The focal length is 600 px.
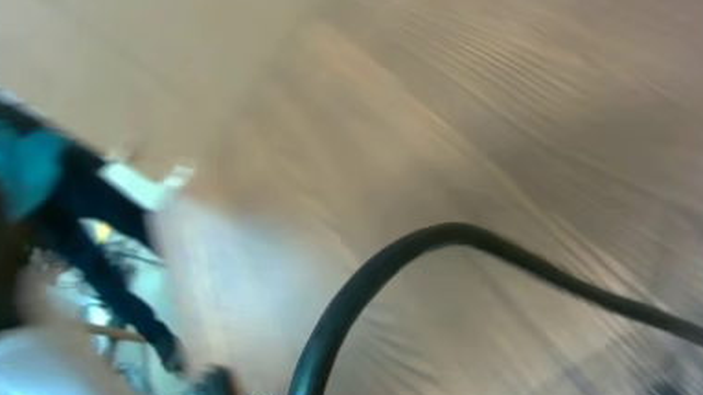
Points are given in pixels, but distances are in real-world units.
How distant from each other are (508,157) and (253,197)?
0.372 meters

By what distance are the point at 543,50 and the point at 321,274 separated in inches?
12.56

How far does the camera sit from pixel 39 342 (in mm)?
338

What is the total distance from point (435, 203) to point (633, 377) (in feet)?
0.798

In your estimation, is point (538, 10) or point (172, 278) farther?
point (172, 278)

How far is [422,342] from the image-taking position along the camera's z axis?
1.716ft

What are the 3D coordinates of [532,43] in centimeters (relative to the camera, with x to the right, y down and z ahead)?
(17.9, -15.3, 61.4)

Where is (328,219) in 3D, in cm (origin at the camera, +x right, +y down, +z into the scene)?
(-2.7, 2.6, 68.3)

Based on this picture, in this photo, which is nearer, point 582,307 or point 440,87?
point 582,307

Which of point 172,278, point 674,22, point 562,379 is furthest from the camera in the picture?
point 172,278

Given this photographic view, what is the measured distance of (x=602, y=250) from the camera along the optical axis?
18.23 inches

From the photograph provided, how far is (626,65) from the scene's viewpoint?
1.740 ft

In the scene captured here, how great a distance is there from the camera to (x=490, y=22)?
0.670m

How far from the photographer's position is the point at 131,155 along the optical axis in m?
0.939

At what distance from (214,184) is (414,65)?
358 mm

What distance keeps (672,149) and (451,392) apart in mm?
251

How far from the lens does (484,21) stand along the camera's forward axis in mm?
676

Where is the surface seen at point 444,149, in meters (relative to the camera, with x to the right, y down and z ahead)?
(0.093, -0.048, 0.621)

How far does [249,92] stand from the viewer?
37.82 inches

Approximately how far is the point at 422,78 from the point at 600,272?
32.8 centimetres

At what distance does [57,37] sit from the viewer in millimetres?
806

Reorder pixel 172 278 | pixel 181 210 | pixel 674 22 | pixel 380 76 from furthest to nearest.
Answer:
pixel 181 210 → pixel 172 278 → pixel 380 76 → pixel 674 22

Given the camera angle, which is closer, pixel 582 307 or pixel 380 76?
pixel 582 307
